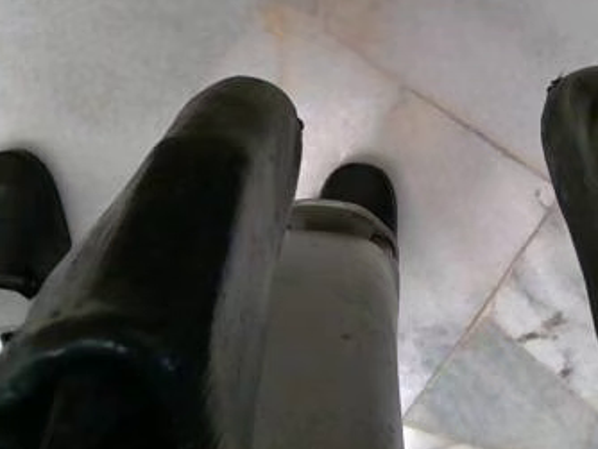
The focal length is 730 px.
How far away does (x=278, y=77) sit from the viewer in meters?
0.633

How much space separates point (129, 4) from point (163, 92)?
0.082m

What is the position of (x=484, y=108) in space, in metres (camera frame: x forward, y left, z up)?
(0.611, -0.162, 0.102)

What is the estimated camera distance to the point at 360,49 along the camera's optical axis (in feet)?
2.027

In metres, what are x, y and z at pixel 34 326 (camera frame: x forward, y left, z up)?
(0.082, 0.028, -0.011)

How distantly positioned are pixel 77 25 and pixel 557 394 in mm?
542

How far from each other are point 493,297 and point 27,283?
39.9 centimetres

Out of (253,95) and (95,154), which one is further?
(95,154)

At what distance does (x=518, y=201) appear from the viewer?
0.620 m

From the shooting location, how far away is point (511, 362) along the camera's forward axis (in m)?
0.645

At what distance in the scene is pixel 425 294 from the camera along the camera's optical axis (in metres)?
0.646

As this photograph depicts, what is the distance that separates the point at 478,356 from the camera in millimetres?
649

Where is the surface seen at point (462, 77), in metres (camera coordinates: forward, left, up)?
(0.609, -0.143, 0.128)

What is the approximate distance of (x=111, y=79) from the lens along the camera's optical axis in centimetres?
65.3

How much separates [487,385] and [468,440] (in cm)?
5.6

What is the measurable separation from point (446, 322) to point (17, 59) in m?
0.449

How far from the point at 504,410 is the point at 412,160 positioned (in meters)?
0.245

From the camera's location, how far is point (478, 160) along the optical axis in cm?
61.9

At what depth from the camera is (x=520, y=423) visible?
0.653 m
